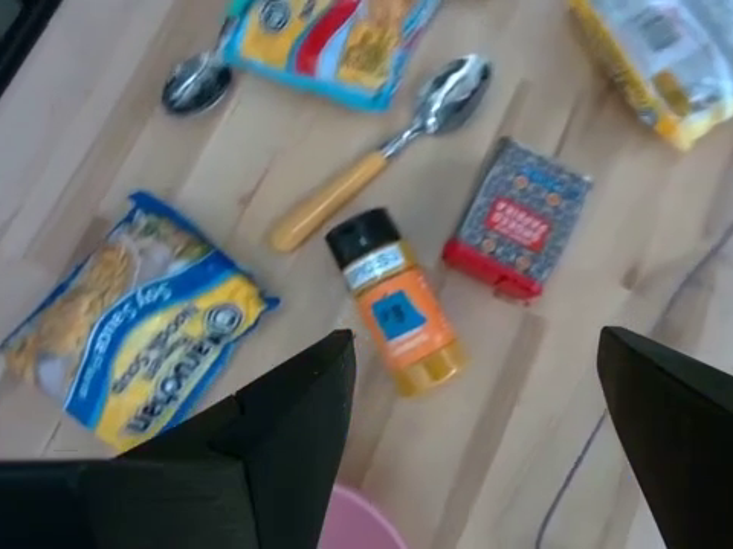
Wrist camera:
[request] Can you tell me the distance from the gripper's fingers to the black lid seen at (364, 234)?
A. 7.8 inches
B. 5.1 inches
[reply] A
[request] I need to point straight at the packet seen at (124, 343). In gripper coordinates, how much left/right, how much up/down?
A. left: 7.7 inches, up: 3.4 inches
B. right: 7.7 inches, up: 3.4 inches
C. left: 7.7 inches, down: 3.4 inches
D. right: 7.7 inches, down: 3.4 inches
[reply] C
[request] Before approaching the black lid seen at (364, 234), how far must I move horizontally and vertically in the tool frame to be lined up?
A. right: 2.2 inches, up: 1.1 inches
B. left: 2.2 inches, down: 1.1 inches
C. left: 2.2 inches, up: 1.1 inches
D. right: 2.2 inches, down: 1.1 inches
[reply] B
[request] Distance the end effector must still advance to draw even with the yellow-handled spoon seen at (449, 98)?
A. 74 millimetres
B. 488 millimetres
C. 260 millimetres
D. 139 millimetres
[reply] C
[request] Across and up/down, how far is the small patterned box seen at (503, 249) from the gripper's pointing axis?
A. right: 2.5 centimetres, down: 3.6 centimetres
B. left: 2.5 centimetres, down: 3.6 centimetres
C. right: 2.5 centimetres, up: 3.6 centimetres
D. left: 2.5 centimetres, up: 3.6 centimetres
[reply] A
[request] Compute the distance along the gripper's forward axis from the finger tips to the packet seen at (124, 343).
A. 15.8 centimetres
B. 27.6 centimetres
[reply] A
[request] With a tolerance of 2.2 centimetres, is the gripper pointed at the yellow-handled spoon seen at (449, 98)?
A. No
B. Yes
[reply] A
